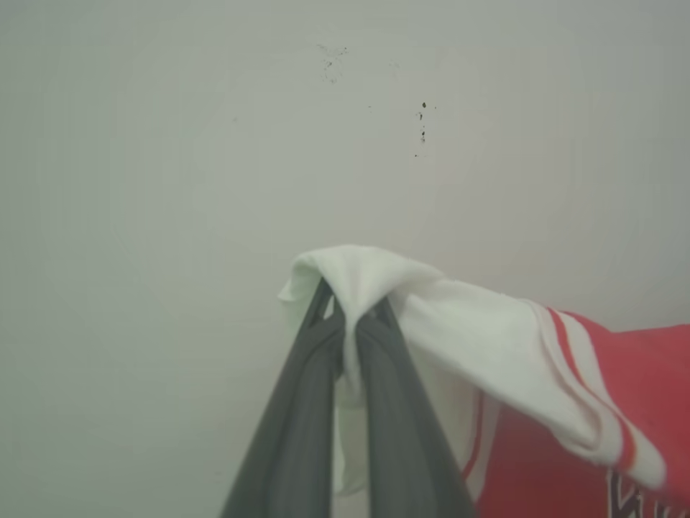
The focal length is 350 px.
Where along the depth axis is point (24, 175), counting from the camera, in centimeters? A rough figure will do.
~31 centimeters
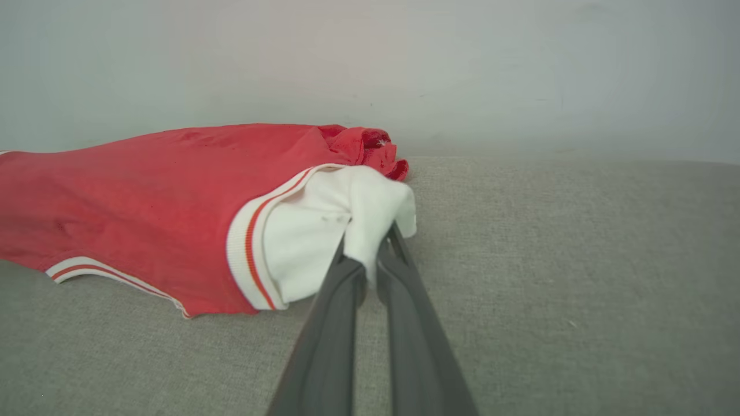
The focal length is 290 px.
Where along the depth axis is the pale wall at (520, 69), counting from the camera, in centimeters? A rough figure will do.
~31 centimeters
